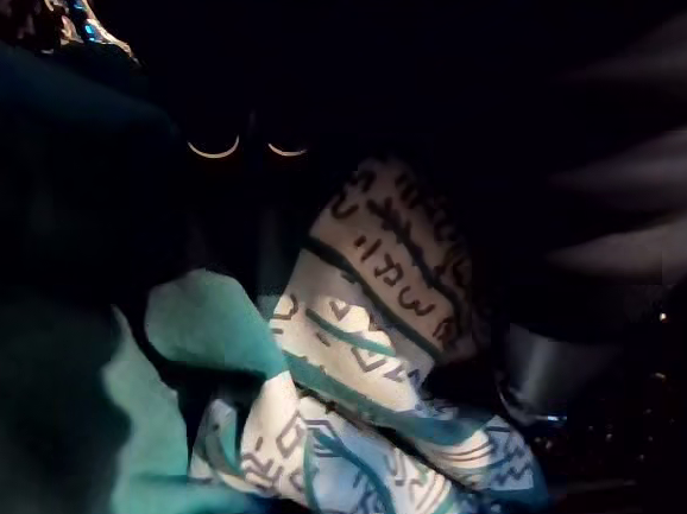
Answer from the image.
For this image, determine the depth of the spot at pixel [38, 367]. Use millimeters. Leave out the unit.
86
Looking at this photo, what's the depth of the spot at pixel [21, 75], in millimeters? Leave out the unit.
94
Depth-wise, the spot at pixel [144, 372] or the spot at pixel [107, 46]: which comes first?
spot at pixel [144, 372]
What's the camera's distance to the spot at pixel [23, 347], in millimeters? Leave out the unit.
86
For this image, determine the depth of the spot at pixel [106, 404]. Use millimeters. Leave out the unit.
92
